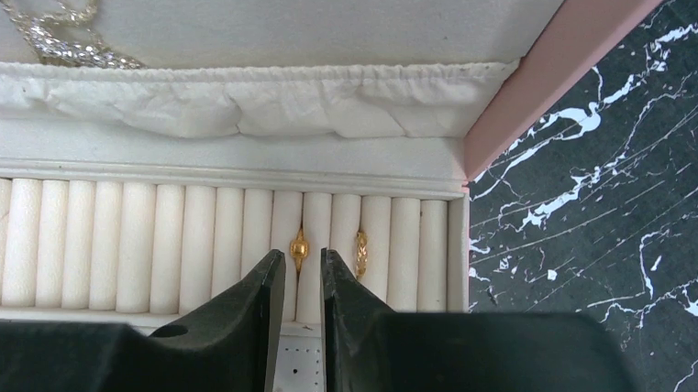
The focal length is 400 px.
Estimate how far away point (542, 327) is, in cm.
3.3
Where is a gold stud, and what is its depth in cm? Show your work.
Pixel: (299, 245)
Endpoints: (299, 228), (299, 270)
Size in the image = 270 − 228 = 42 px
Physical size ≈ 1.9 cm
Depth = focal length × physical size / size in the image = 400 × 1.9 / 42 = 18.1 cm
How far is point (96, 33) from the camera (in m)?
0.117
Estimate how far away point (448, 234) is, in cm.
17.9
